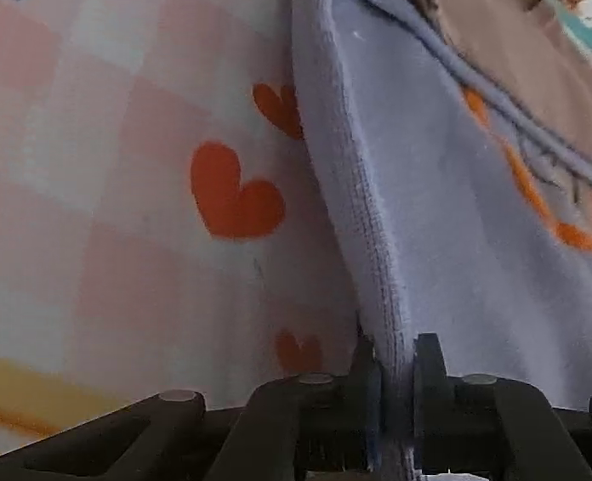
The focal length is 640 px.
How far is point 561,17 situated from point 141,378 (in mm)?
587

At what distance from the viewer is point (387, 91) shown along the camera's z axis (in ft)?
0.75

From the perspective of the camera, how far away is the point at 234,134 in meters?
0.20

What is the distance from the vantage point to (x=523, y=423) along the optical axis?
3.34 inches

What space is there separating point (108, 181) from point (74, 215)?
15mm

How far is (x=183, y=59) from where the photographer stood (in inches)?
7.93

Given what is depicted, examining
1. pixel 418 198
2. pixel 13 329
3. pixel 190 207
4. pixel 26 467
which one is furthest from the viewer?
pixel 418 198

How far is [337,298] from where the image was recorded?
0.20 metres

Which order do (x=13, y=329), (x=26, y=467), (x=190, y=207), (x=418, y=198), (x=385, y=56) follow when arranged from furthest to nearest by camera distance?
(x=385, y=56) > (x=418, y=198) > (x=190, y=207) > (x=13, y=329) > (x=26, y=467)

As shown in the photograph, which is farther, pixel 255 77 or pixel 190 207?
pixel 255 77

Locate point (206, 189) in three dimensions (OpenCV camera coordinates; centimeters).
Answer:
(-2.6, -1.4, 18.5)

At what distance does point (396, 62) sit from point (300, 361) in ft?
0.42

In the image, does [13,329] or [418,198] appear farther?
[418,198]

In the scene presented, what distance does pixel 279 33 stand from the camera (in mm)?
242

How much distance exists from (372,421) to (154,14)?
0.519ft

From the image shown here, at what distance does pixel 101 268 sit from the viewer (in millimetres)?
151

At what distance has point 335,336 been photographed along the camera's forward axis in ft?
0.62

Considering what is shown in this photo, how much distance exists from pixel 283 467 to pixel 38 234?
0.310 feet

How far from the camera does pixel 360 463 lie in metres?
0.10

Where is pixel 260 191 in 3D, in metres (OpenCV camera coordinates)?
(-0.011, -0.015, 0.198)

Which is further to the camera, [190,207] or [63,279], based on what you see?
[190,207]

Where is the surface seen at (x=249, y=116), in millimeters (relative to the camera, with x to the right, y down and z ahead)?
(-16, -41, 211)

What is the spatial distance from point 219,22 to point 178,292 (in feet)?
0.36
